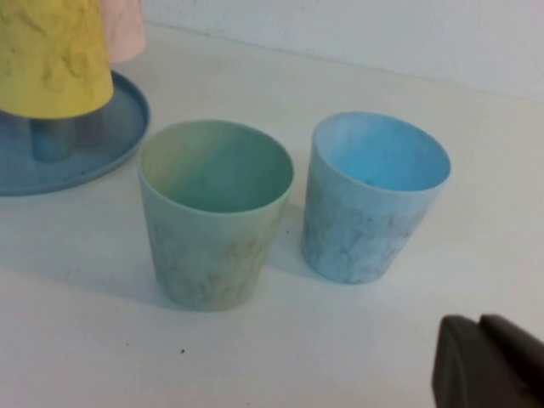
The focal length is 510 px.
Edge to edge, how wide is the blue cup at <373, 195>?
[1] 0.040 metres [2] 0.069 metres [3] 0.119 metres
[2] 0.069 metres
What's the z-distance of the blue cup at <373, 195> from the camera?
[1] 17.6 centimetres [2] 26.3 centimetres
[2] 26.3 centimetres
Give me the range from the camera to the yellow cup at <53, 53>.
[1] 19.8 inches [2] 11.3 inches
[2] 11.3 inches
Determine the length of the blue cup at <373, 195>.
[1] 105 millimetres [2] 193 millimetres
[1] 105 millimetres
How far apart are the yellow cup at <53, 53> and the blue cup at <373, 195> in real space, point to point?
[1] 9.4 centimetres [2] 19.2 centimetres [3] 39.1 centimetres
[2] 19.2 centimetres
